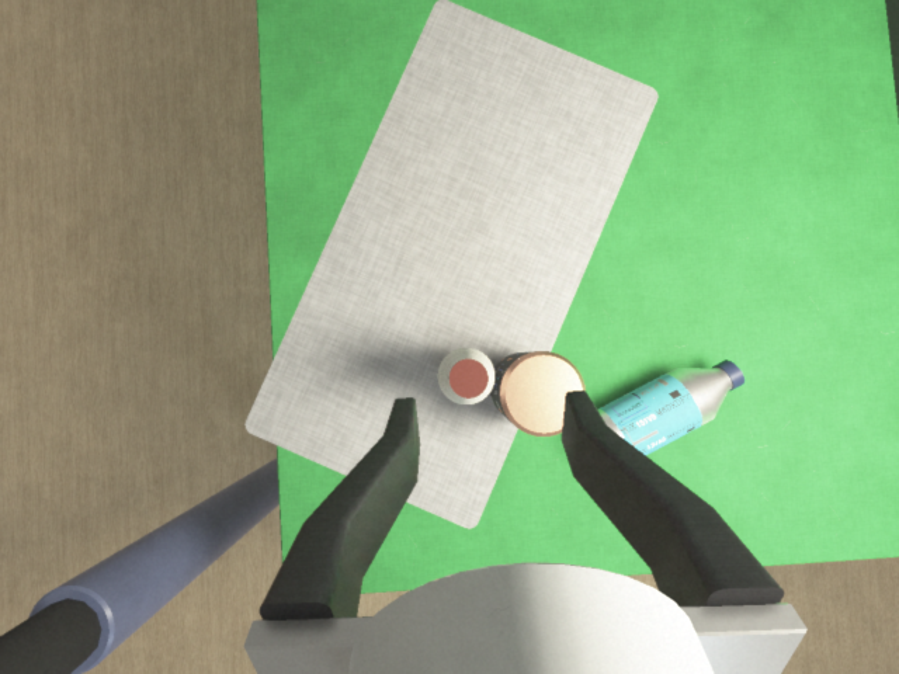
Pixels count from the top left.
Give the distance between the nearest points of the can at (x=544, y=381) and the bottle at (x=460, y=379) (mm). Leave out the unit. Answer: 7
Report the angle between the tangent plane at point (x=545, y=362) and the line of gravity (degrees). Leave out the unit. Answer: 88
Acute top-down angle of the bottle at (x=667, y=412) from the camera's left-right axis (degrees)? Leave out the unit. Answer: 27
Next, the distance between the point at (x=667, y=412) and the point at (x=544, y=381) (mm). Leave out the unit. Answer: 143
